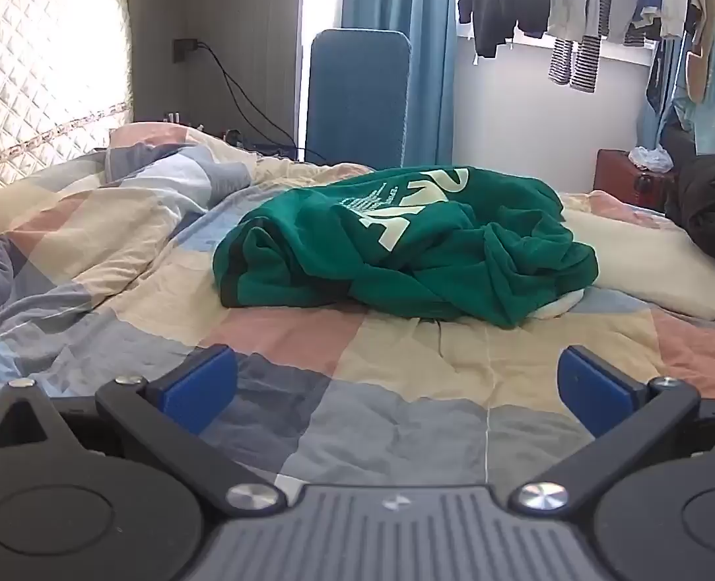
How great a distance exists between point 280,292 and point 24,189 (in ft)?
2.05

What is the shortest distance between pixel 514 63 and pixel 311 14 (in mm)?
1509

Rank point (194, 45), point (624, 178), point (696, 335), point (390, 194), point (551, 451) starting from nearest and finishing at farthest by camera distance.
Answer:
point (551, 451)
point (696, 335)
point (390, 194)
point (194, 45)
point (624, 178)

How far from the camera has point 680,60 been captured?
5.854ft

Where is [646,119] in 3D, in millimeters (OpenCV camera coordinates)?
(1814, -1046, 2598)

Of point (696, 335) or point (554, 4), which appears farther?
point (554, 4)

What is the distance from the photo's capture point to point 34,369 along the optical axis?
0.56 metres

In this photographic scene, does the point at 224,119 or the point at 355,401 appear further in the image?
the point at 224,119

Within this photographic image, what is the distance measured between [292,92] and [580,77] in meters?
1.48

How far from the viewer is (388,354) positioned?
684 millimetres

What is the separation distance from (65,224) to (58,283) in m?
0.16

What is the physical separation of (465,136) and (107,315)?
9.303 ft

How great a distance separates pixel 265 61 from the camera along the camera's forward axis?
193.5 centimetres

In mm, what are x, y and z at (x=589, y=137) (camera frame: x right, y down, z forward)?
(1522, -989, 2897)

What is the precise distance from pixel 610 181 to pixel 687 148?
60.5cm

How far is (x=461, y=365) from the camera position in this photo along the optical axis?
2.156 ft

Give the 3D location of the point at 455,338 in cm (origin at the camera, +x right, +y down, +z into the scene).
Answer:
(14.2, 7.1, 71.3)

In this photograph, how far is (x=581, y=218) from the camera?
3.282 ft

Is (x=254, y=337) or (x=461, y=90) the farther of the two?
(x=461, y=90)

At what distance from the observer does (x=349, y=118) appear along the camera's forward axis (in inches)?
80.74

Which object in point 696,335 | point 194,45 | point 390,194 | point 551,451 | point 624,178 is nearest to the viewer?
point 551,451

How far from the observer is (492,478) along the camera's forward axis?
47.3 cm

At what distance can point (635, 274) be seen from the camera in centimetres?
83.0
